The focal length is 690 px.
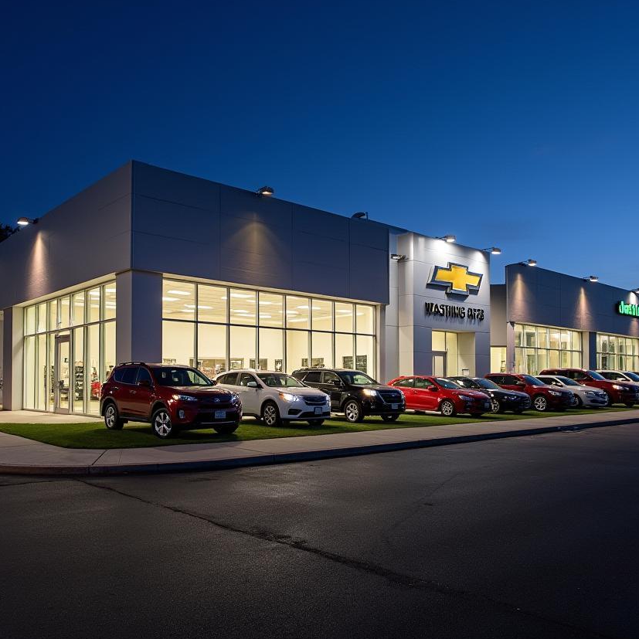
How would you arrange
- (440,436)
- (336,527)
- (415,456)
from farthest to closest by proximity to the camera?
(440,436)
(415,456)
(336,527)

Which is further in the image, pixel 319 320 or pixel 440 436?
pixel 319 320

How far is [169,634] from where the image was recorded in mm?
4680

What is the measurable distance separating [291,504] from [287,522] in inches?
42.8

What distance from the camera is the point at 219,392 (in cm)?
1683

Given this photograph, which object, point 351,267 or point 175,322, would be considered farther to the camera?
point 351,267

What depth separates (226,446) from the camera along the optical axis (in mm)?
14985

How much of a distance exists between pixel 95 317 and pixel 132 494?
15637mm

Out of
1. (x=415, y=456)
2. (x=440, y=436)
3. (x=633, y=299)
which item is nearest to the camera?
(x=415, y=456)

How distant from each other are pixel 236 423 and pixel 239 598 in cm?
1176

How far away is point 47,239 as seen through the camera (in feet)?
89.9

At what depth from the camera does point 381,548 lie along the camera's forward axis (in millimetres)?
6950

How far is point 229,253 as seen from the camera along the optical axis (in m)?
24.2

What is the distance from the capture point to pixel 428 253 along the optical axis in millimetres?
34769

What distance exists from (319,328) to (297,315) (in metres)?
1.51

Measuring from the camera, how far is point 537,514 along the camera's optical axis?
28.2 feet

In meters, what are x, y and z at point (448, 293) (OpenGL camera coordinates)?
(6.63, 1.36, -35.62)

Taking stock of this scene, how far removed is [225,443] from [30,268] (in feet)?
56.8

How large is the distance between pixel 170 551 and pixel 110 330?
17.4 metres

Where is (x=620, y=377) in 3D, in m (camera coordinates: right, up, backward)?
(16.56, -3.18, -38.53)

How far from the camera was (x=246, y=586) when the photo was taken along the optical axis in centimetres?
575

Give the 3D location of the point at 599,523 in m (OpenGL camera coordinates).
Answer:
(3.23, -2.34, -8.11)
